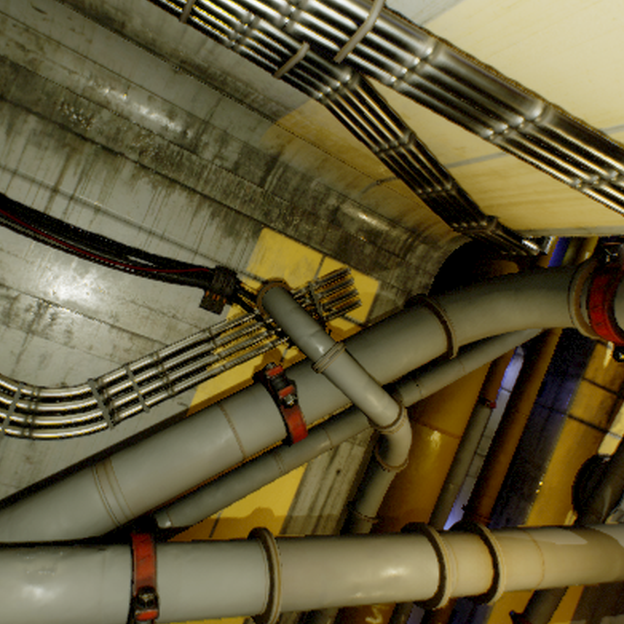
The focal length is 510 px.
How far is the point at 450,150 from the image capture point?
3426mm

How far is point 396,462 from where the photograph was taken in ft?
15.5

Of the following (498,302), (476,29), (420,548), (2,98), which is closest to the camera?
(476,29)

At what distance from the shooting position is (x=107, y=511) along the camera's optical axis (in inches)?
137

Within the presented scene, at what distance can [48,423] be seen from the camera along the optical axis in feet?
12.6

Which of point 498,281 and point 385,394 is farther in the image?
point 498,281

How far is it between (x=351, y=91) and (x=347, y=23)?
2.01ft

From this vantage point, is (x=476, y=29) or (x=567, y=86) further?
(x=567, y=86)

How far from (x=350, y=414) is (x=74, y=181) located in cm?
306

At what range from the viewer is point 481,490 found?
609 centimetres

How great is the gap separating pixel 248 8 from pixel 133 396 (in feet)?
9.79

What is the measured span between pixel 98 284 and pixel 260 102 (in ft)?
6.23

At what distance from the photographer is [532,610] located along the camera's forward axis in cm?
603

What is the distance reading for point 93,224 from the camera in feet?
12.7

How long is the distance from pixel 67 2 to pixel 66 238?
1.61 m

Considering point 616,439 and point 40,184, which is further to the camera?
point 616,439

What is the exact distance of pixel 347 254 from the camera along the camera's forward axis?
4.88 m

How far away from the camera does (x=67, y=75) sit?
366 centimetres

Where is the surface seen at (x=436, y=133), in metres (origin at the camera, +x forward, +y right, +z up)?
(3.26, 0.75, 1.11)

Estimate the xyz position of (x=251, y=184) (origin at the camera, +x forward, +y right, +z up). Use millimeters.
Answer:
(4395, -549, 1115)

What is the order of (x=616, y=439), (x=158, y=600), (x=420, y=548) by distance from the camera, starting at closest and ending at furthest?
(x=158, y=600) < (x=420, y=548) < (x=616, y=439)

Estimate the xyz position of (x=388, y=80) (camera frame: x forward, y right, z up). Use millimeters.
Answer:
(2582, 364, 1152)

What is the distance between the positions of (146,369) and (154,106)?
214 cm
